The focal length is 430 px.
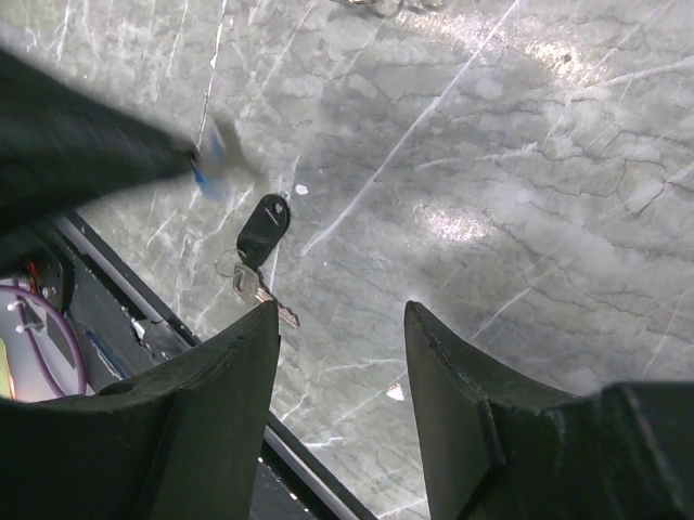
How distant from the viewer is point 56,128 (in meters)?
0.110

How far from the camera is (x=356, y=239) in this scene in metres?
0.196

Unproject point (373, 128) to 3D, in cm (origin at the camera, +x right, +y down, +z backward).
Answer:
(0.8, -5.5, -18.0)

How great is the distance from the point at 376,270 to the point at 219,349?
0.103m

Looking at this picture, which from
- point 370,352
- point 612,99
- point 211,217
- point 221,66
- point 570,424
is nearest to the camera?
point 570,424

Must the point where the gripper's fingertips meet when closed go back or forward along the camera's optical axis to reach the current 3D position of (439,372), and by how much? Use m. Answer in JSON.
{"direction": "back", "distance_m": 0.062}

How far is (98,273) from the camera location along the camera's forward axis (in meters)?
0.368

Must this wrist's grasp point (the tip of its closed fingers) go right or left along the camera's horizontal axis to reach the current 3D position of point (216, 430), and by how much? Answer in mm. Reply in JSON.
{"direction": "left", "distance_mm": 22}

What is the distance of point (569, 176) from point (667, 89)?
3.4 cm

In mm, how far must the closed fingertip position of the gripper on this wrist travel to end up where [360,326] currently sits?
56

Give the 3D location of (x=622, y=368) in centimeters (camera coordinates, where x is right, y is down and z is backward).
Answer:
(8.9, 3.7, -14.0)

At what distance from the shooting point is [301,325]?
226 mm

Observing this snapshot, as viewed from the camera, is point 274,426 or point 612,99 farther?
point 274,426

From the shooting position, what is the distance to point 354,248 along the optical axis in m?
0.197

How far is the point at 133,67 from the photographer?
0.279 m

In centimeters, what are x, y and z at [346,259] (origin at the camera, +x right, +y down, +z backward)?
(-0.4, 0.1, -20.1)

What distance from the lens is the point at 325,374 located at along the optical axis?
0.727 feet

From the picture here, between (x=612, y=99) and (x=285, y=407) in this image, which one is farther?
(x=285, y=407)

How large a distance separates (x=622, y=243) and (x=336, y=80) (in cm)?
13.0

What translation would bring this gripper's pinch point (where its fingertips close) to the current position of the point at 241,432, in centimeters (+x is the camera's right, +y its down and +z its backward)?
(-2.2, 2.3, 4.9)

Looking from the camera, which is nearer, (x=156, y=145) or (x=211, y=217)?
(x=156, y=145)

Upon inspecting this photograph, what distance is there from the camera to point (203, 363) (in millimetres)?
90

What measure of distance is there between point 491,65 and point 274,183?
0.388 ft

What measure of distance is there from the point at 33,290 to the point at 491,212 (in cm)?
46.7

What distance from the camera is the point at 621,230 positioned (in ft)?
0.437

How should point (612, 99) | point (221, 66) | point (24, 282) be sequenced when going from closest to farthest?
point (612, 99) → point (221, 66) → point (24, 282)

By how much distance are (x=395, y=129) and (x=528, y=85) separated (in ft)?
0.174
